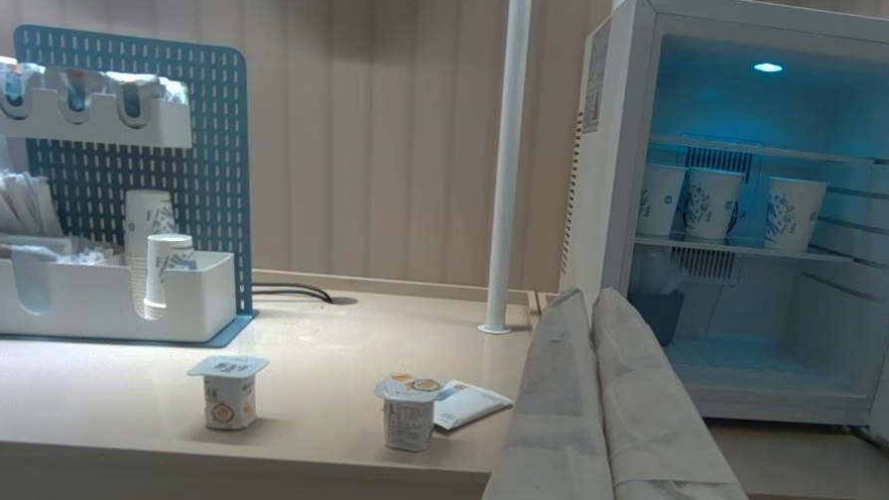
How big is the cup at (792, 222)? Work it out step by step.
True size: about 8.7 cm
Endpoints: (789, 250), (798, 180)
Size in the image = sqrt((798 - 789)^2 + (250 - 180)^2) = 71 px
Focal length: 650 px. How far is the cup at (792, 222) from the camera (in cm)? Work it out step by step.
Distance from the camera = focal length * true size / size in the image = 650 * 8.7 / 71 = 79.6 cm
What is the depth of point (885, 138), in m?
0.770
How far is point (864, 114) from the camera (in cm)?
80.8
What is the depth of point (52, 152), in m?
0.903
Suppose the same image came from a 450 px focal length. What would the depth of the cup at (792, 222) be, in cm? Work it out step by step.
Distance from the camera = focal length * true size / size in the image = 450 * 8.7 / 71 = 55.1 cm
